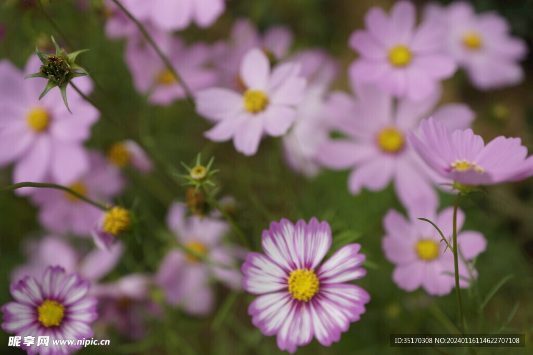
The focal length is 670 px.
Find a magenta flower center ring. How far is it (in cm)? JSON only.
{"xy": [303, 284], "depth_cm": 30.6}
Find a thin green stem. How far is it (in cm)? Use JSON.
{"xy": [227, 217], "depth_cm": 32.6}
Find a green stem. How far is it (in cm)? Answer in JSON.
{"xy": [457, 263], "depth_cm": 28.9}
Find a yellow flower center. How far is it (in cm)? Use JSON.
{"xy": [466, 167], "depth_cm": 31.0}
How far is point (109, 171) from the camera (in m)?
0.48
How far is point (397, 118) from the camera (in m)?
0.46
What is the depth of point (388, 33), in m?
0.45
